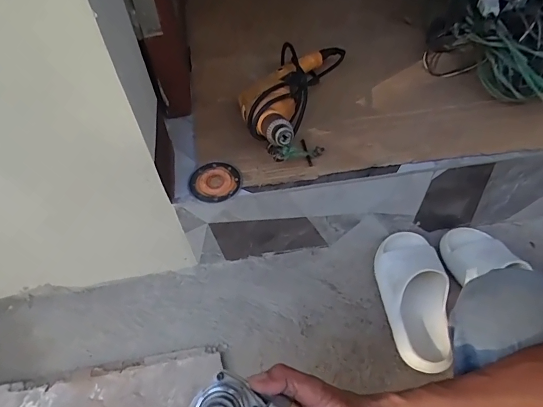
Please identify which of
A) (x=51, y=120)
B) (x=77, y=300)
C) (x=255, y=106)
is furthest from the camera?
(x=77, y=300)

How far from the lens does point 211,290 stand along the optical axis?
748 millimetres

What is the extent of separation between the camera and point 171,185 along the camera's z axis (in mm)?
644

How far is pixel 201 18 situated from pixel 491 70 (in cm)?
73.9

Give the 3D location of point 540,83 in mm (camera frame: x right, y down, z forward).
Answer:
(455, -203, 660)

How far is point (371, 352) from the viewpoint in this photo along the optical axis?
2.200 ft

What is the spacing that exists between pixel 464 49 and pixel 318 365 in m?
0.625

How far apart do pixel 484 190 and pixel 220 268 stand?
521mm

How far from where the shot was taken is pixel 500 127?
0.690 meters

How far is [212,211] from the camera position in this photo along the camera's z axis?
2.108 feet

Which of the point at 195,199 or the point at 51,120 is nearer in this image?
the point at 51,120

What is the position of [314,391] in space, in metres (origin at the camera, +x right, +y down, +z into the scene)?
(0.037, 0.159, 0.331)

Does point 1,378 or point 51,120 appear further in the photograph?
point 1,378

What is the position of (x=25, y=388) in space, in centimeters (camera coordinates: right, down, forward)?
(-40.3, 30.4, 63.9)

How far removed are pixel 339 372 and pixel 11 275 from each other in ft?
1.984

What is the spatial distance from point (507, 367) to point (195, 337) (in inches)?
19.78

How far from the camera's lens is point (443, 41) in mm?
808

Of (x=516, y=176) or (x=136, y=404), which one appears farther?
(x=516, y=176)

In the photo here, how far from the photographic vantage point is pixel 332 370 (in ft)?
2.162

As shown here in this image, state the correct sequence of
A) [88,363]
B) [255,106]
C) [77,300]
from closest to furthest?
[255,106], [88,363], [77,300]

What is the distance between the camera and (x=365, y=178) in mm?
633

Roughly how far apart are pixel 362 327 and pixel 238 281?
0.243m

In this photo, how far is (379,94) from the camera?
72.6 cm
